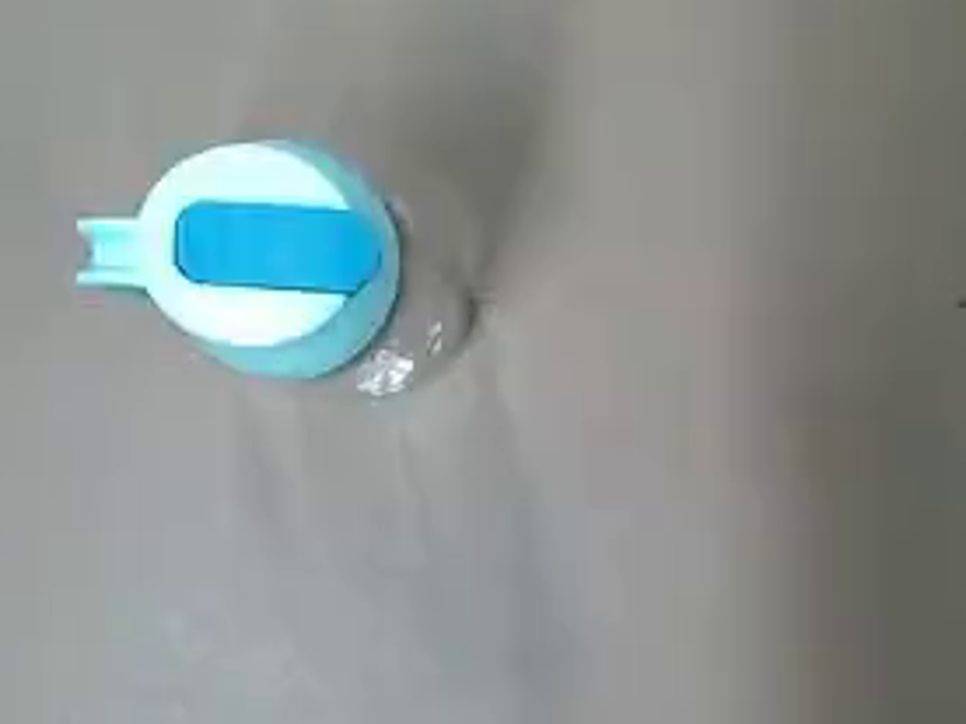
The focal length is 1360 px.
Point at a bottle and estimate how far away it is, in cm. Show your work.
Position in the image: (299, 271)
Opposite edges: (245, 368), (314, 148)
Size in pixels = √((314 - 245)² + (368 - 148)²) = 231 px
Real size ≈ 6.2 cm
Depth = focal length × real size / size in pixels = 1360 × 6.2 / 231 = 36.5 cm
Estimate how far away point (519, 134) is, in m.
0.543
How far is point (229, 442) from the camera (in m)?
0.558
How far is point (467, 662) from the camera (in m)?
0.565
